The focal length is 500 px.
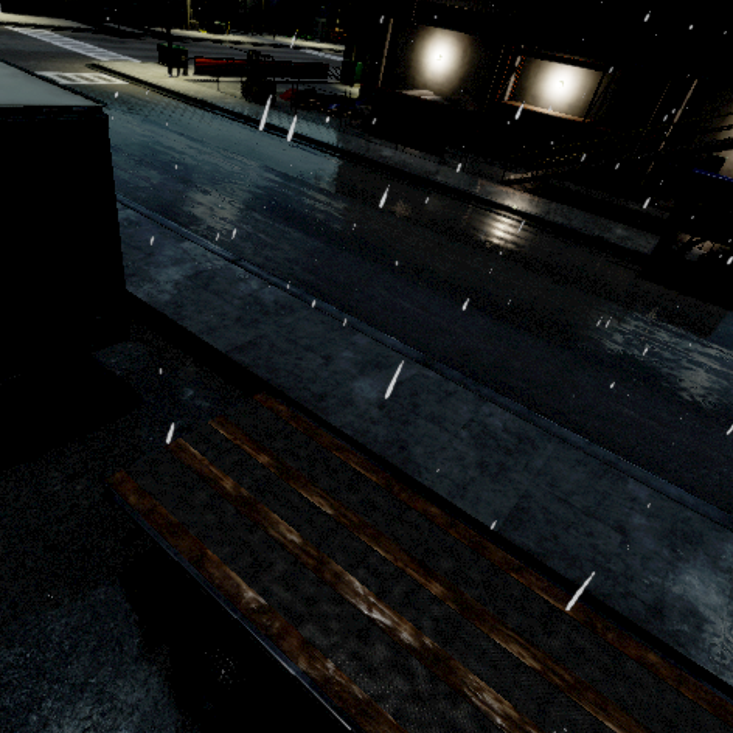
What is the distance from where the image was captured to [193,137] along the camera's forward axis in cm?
2033

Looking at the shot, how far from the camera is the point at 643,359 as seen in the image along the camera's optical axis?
1160 cm

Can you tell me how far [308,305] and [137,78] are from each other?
2531cm

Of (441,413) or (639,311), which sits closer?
(441,413)

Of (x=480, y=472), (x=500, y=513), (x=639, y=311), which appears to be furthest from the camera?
(x=639, y=311)

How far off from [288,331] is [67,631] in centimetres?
586

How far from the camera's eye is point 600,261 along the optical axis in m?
16.6

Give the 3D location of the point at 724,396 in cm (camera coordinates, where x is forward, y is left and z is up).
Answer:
(1090, -722, -68)

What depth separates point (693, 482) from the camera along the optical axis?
8.34m

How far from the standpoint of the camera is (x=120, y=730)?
3954 millimetres

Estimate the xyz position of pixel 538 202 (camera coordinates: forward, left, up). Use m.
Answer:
(20.28, -6.40, 6.12)

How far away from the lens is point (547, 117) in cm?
2608

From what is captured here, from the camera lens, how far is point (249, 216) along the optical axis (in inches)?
562

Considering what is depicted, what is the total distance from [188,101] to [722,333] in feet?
82.1

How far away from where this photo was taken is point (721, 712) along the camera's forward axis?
12.3 ft

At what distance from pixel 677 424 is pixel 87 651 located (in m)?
10.0

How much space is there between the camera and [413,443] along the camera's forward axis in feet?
23.9

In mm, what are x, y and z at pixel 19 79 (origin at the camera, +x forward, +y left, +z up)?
(5581, 3965, 3249)

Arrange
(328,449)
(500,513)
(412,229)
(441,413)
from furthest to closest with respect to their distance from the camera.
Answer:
1. (412,229)
2. (441,413)
3. (500,513)
4. (328,449)

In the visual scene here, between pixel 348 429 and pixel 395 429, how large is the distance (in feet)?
2.37

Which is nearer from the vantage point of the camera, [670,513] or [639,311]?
[670,513]

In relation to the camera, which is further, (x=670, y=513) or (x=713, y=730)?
(x=670, y=513)

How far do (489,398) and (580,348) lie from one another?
3919mm
